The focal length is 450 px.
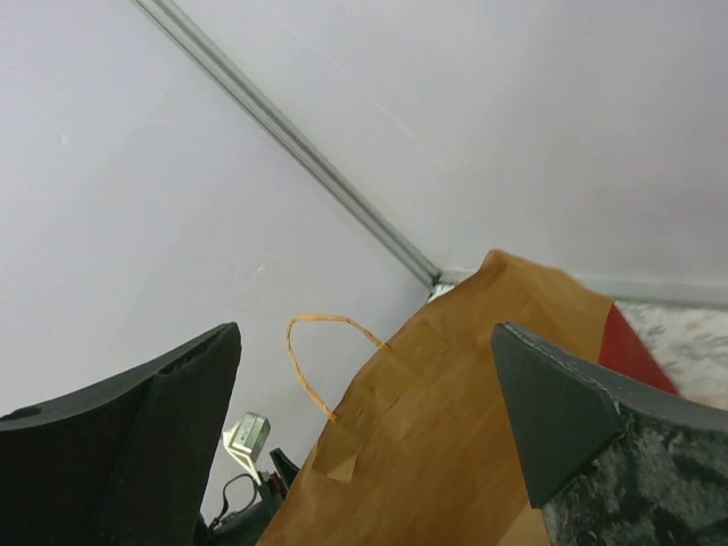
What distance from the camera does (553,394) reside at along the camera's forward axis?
0.102 metres

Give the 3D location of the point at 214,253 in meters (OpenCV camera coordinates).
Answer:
(-0.228, -0.037, 0.660)

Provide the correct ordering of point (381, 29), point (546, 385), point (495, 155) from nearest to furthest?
point (546, 385) < point (381, 29) < point (495, 155)

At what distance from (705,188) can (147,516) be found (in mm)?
478

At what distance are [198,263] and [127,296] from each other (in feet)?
0.338

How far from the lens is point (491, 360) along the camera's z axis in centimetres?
39.2

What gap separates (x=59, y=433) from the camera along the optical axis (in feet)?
0.209

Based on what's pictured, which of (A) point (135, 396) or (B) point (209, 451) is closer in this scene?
(A) point (135, 396)

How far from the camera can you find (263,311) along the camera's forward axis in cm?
70.7

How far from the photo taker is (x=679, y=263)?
0.492 metres

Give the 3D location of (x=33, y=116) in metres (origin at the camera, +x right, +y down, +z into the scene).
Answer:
(-0.405, -0.196, 0.532)

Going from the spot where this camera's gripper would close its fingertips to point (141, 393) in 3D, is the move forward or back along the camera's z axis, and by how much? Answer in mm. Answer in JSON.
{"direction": "back", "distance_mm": 62}

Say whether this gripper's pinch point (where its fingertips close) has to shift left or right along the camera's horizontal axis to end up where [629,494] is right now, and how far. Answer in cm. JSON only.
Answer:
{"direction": "right", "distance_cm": 4.4}

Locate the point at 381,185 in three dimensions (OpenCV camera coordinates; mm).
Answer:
(21, -145, 701)

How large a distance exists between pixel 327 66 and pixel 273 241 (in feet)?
0.937

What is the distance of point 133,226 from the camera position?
1.964 ft

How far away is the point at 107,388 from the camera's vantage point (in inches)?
3.54

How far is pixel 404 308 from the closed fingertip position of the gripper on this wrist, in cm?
71.6

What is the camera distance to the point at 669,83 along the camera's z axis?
1.089ft

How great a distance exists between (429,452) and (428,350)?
0.323 ft

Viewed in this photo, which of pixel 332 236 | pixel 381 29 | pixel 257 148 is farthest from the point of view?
pixel 332 236

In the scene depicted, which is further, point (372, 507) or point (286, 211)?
point (286, 211)

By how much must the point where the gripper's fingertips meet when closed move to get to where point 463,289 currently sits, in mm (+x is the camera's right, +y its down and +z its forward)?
(79, -9, 215)

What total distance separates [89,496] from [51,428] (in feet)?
0.049

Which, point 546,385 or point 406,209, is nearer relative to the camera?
point 546,385

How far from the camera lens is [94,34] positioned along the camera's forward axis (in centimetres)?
56.0

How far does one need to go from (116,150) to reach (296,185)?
258 millimetres
